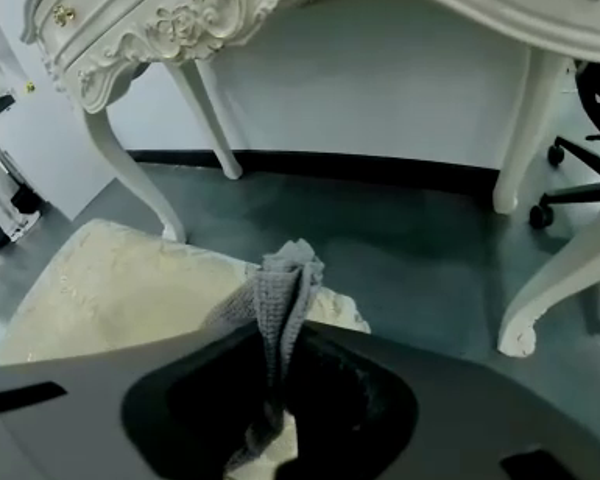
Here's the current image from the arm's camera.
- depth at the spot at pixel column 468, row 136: 50.6 cm
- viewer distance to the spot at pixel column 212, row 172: 100.7 cm
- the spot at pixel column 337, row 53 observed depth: 46.3 cm
